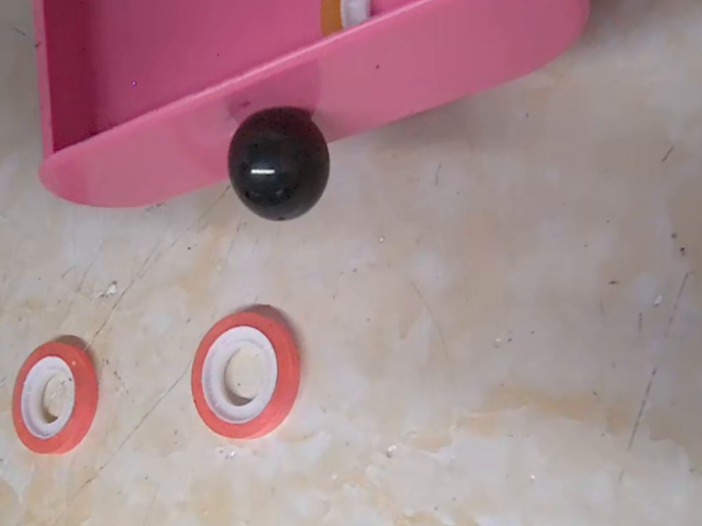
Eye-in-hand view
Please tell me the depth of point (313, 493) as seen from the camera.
0.27 meters or so.

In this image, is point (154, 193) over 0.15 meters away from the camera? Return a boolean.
true

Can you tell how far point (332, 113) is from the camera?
I'd say 0.22 meters.

